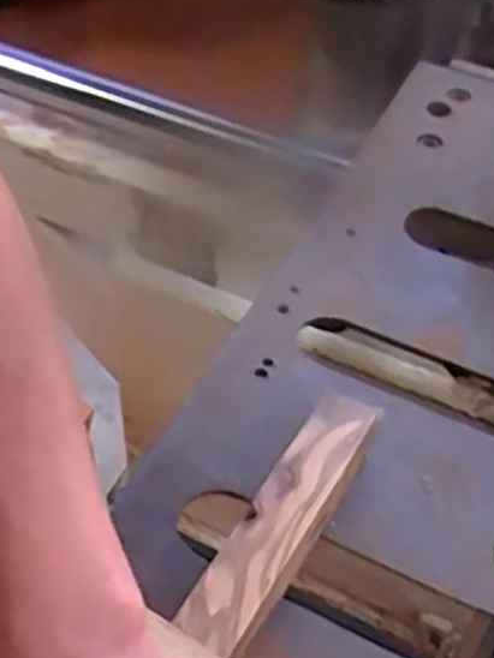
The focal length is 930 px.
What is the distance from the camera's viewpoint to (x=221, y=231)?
2.954ft

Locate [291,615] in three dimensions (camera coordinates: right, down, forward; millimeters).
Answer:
(22, 142, 457)

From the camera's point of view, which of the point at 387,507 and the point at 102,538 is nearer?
the point at 102,538

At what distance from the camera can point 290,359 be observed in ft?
1.86

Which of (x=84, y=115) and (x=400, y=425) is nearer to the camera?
(x=400, y=425)

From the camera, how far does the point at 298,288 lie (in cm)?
60.3

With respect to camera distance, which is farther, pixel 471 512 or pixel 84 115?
pixel 84 115

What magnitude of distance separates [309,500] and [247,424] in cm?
8.7

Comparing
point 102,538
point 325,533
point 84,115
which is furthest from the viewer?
point 84,115

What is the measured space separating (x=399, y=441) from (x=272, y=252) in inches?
15.38

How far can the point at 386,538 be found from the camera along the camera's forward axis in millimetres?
492

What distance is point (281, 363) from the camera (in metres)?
0.57

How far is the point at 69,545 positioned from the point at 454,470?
261mm

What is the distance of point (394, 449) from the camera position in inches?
20.37

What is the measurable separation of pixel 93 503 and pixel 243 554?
0.12 meters

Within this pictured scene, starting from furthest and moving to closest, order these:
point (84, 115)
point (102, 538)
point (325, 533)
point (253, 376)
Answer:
point (84, 115)
point (253, 376)
point (325, 533)
point (102, 538)

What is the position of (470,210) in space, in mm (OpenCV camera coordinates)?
(152, -80, 660)

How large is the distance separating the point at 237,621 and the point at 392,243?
30.8cm

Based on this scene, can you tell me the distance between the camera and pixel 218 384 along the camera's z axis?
21.72 inches

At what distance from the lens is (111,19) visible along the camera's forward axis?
6.790 ft

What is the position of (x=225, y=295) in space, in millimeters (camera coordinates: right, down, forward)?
(-22, -31, 920)

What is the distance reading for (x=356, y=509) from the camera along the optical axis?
0.50m

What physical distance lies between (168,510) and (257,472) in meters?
0.05
